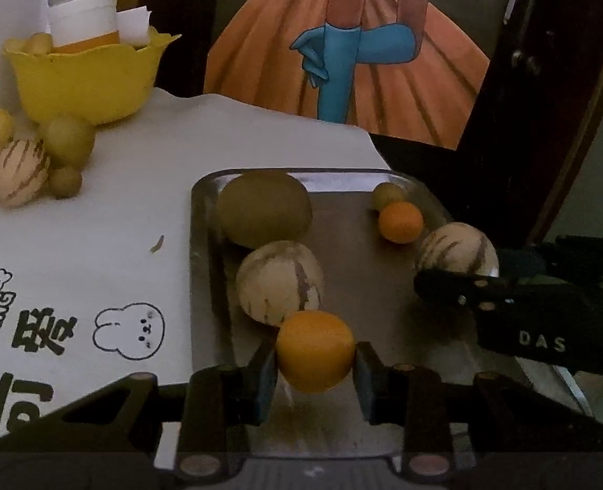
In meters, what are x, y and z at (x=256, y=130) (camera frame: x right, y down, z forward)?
(-0.055, -0.138, 0.453)

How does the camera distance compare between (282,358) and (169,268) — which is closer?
(282,358)

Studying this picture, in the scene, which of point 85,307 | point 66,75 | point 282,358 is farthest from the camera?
point 66,75

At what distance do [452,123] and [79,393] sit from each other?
88.2 centimetres

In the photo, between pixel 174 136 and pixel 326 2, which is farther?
pixel 326 2

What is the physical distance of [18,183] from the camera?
9.02 inches

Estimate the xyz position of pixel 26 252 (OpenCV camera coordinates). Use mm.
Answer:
(-184, 3, 213)

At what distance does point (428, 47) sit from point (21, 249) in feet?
2.591

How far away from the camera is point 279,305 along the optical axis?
0.191m

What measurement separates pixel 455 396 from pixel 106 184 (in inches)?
11.94

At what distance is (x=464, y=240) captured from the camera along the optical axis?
8.04 inches

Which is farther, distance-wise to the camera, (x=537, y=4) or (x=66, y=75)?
(x=537, y=4)

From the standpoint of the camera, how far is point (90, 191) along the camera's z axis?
0.931 ft

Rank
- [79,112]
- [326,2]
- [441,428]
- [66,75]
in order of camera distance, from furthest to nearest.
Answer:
[326,2]
[79,112]
[66,75]
[441,428]

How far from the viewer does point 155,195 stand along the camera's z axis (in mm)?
297

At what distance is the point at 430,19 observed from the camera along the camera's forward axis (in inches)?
26.42

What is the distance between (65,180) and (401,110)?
707 mm

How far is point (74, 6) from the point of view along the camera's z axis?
29.4cm

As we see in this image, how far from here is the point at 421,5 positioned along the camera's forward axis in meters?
0.653

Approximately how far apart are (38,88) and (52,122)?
0.308 ft

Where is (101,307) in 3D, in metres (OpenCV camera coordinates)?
(-0.111, 0.034, 0.195)

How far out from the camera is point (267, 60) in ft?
2.306

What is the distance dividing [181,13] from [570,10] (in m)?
0.805
